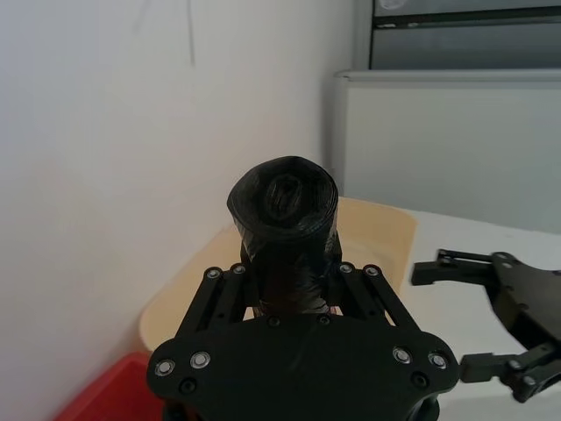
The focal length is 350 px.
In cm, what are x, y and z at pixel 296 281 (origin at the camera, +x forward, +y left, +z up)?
(15.4, -0.8, -3.1)

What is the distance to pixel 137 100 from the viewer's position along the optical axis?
13.04 inches

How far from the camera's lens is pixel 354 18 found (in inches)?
38.97

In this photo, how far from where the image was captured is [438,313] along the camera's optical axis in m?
0.473

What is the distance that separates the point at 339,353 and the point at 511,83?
84.4 centimetres

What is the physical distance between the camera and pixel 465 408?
35.5 cm

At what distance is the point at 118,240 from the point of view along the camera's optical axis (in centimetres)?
34.3

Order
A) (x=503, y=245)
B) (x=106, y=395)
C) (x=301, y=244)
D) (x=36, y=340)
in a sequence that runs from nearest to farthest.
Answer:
(x=301, y=244) < (x=36, y=340) < (x=106, y=395) < (x=503, y=245)

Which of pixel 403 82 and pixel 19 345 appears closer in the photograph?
pixel 19 345

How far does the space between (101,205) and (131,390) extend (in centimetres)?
18.4

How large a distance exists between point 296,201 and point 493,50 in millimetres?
1053

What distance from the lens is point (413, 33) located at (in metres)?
0.976

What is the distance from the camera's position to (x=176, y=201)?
415 mm

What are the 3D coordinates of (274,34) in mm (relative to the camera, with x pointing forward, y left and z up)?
(557, 8, 288)

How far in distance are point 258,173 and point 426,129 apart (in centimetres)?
80.2

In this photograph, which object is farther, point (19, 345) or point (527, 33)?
point (527, 33)

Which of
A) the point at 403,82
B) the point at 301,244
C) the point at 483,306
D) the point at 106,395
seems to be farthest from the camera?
the point at 403,82

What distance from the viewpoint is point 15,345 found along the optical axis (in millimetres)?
263

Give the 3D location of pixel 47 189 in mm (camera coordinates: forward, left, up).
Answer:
(268, 182, 17)

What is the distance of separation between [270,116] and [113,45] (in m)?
0.327

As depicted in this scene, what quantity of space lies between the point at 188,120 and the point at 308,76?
1.358ft

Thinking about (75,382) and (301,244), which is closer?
(301,244)

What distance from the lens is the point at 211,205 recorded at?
0.486 meters
